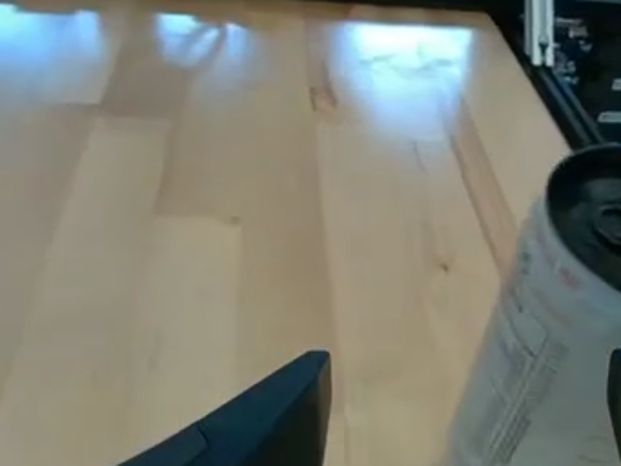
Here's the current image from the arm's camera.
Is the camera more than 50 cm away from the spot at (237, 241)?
nope
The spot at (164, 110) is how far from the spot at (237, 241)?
approx. 13.7 cm
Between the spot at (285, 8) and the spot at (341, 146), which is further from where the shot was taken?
the spot at (285, 8)
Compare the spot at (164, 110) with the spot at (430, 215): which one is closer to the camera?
the spot at (430, 215)
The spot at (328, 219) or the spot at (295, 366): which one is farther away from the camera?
the spot at (328, 219)
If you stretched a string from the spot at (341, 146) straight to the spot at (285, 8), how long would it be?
approx. 21.4 cm
